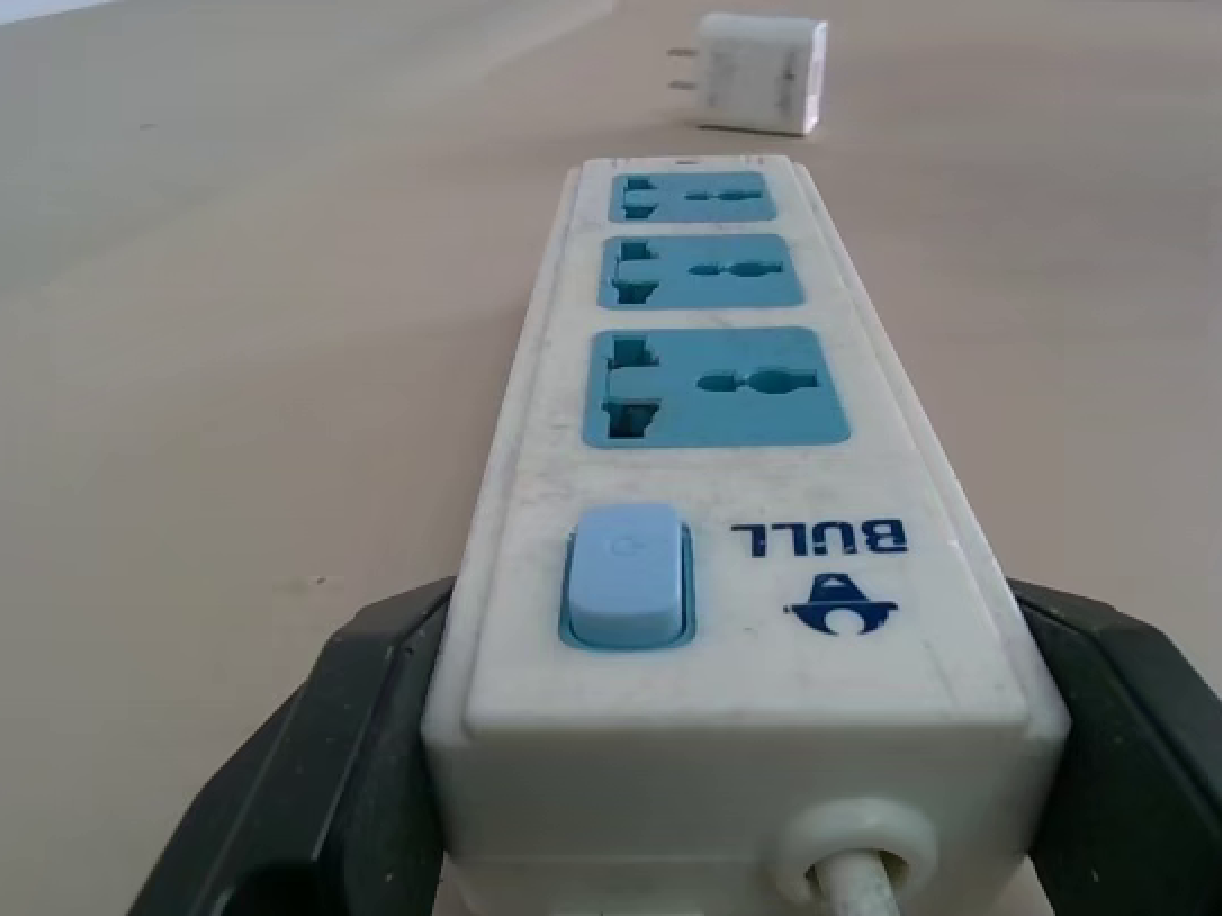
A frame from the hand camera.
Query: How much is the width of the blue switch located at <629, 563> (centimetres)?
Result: Something like 1.1 centimetres.
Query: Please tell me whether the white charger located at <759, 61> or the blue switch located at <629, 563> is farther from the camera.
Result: The white charger is further.
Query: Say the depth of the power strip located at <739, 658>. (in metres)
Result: I'd estimate 0.078 metres.
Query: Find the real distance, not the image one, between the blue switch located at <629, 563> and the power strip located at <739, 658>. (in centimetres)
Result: approx 1.4 centimetres
